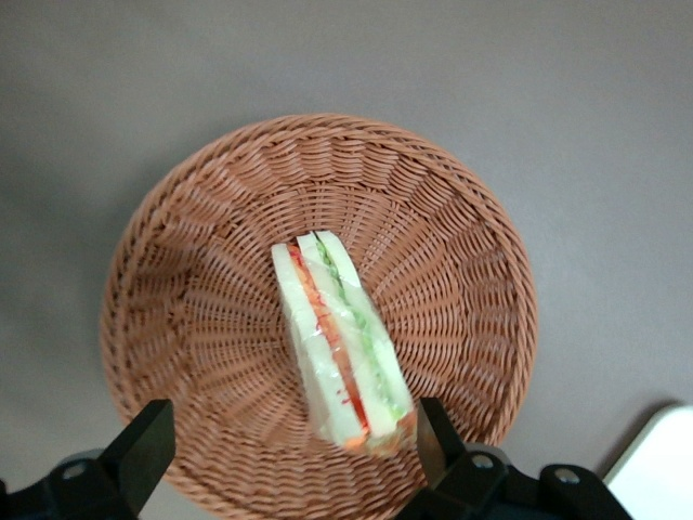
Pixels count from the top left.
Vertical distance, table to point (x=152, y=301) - 3.4 centimeters
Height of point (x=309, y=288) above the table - 6.4 centimeters
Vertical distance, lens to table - 32.5 centimeters
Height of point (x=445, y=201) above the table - 3.5 centimeters
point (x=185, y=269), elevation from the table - 1.6 centimeters
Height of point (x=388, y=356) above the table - 10.3 centimeters
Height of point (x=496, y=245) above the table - 4.8 centimeters
